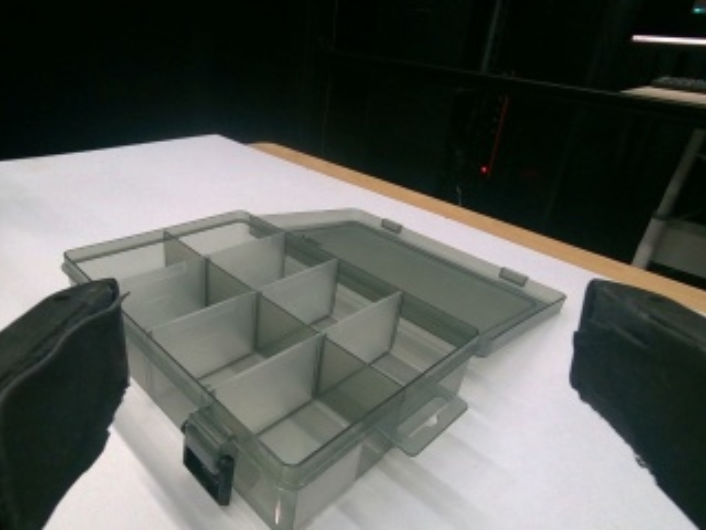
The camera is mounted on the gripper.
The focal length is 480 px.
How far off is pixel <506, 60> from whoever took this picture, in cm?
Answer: 159 cm
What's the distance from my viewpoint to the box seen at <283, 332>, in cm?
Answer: 24 cm
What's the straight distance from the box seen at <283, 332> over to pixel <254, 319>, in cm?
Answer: 2 cm
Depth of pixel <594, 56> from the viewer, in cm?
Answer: 138 cm
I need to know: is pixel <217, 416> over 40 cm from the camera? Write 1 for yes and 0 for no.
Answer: 0
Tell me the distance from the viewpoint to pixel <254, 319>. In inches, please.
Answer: 10 in
